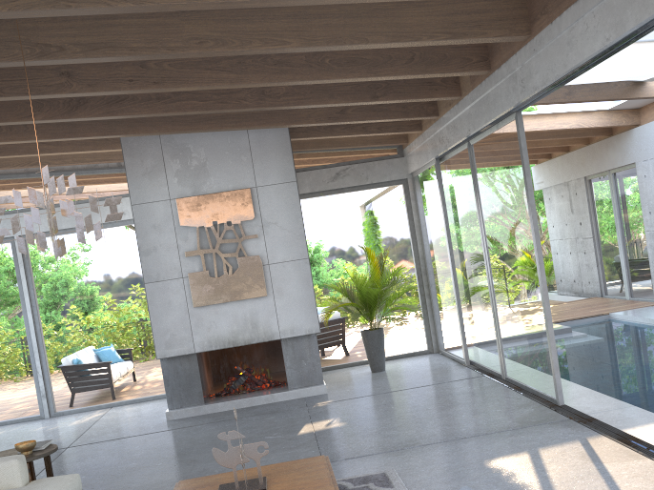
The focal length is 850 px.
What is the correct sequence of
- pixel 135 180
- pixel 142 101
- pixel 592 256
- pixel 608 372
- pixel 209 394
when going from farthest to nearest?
pixel 592 256
pixel 209 394
pixel 135 180
pixel 608 372
pixel 142 101

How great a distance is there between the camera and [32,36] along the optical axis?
249 inches

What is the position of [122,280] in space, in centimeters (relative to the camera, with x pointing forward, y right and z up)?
(1251, -300, -53)

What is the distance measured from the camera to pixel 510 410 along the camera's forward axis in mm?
7843

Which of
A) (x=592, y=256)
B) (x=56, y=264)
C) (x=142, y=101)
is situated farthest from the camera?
(x=592, y=256)

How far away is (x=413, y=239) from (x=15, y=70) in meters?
6.81

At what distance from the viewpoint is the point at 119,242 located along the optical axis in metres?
12.5

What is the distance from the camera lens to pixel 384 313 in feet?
38.5

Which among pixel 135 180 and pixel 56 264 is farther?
pixel 56 264

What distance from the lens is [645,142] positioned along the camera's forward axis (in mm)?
14149

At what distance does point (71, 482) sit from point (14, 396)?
637cm

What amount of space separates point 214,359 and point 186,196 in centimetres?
306

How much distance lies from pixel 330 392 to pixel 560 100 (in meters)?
5.10

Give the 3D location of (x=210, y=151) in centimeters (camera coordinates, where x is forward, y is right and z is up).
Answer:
(1051, -143, 115)

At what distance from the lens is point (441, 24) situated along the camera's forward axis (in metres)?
6.54

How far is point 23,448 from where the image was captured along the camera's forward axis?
7039mm

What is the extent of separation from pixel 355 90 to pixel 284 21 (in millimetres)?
2474

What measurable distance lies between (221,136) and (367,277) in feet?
11.4

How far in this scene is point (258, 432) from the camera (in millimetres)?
8726

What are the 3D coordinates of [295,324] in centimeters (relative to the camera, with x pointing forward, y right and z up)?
(1053, -40, -100)

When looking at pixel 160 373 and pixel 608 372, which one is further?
pixel 160 373

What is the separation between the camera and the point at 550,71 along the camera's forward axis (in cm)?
635
